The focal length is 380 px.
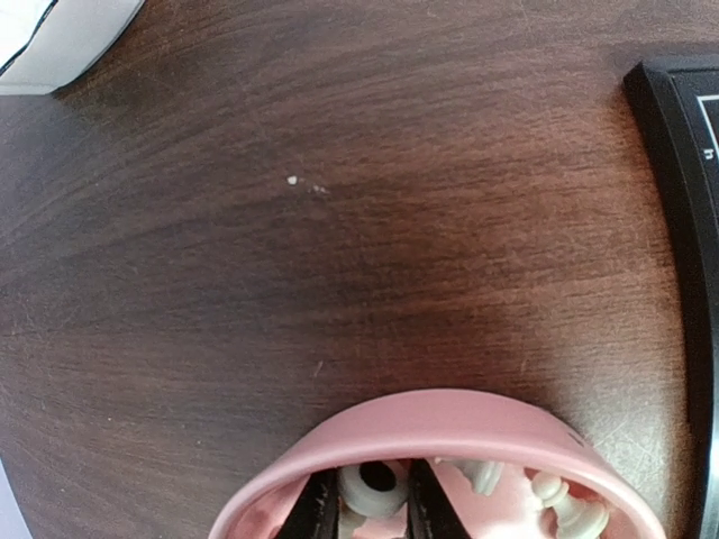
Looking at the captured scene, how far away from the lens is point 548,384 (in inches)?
3.81

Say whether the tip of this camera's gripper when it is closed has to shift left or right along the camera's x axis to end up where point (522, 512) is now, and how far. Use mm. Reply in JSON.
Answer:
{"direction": "right", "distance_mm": 42}

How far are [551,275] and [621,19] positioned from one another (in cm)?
9.3

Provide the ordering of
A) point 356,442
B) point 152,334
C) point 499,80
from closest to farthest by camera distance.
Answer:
point 356,442 → point 499,80 → point 152,334

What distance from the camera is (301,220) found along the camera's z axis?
11.0 centimetres

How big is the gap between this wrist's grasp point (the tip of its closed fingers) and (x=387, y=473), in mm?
12

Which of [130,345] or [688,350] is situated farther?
[130,345]

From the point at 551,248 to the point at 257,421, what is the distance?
105mm

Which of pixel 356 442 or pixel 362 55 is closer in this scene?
pixel 356 442

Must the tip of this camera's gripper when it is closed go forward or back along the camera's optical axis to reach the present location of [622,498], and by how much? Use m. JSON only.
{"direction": "back", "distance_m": 0.037}

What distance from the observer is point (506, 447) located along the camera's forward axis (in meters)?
0.061

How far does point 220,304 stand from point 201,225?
1.08 inches

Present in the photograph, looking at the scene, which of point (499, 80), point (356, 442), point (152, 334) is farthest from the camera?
point (152, 334)

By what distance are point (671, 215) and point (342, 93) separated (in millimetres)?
105

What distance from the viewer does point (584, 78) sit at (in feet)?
0.298

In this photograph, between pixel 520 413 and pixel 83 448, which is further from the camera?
pixel 83 448

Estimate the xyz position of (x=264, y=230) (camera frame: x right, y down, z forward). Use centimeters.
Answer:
(-3.2, -1.5, 11.2)

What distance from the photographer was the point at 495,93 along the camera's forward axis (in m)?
0.097

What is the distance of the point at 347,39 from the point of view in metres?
0.105

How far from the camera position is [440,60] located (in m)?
0.100

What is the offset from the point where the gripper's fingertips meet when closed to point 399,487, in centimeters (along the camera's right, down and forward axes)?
(0.6, -0.3, -1.2)

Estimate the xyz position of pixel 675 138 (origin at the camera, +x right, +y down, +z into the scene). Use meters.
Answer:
(0.081, -0.038, 0.073)

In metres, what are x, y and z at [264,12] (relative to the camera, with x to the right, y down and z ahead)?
(-0.039, -0.098, 0.111)

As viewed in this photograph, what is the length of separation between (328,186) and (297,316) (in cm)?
3.9

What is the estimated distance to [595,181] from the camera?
3.63 inches

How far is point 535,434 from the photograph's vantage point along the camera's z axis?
0.070 meters

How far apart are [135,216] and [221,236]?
4.3cm
